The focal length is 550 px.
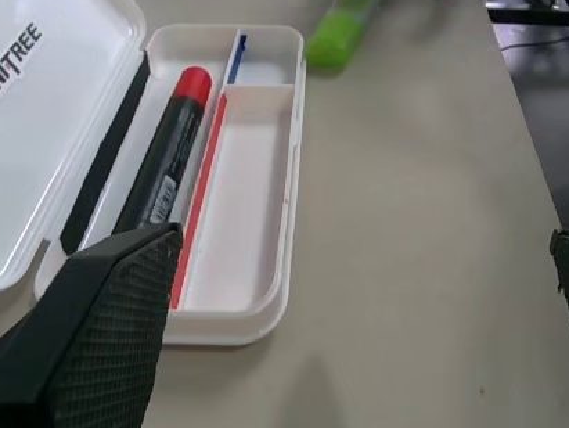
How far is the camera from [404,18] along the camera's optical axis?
334mm

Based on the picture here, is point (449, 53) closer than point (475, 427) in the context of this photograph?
No

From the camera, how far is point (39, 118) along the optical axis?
8.88 inches

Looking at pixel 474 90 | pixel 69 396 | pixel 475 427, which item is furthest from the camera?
pixel 474 90

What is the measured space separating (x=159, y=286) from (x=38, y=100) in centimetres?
16.5

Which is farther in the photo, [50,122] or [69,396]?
[50,122]

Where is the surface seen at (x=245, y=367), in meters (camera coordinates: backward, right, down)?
(-0.184, -0.013, 0.051)

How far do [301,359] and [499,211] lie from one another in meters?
0.106

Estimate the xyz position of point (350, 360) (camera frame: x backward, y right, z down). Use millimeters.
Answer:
(-182, 22, 49)

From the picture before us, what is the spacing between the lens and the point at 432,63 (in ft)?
0.987

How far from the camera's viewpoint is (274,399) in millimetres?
176

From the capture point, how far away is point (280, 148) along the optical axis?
0.253m

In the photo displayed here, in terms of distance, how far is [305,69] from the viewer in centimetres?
29.0

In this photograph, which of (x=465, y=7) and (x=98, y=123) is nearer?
(x=98, y=123)

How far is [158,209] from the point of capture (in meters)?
0.218

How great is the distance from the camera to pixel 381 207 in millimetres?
229

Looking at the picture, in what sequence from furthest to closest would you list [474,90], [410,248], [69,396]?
[474,90] → [410,248] → [69,396]

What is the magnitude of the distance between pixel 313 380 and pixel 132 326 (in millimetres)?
111

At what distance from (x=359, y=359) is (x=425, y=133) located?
0.126 metres

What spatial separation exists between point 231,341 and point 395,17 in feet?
0.788

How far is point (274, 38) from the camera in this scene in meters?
0.304

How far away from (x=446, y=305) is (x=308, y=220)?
0.065m

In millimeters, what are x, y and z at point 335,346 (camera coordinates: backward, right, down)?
(-186, 18, 45)
